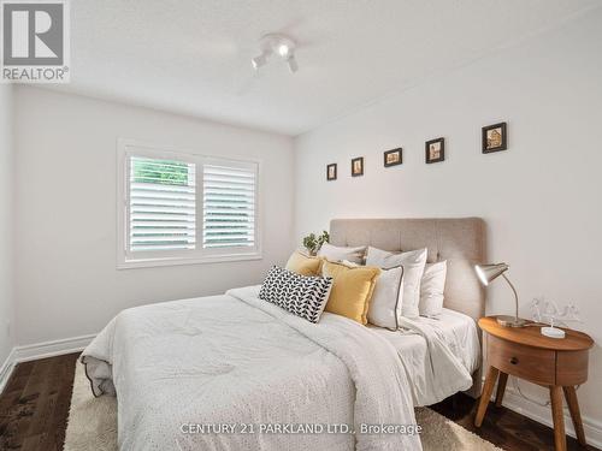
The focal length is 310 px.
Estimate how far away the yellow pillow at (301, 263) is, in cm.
258.8
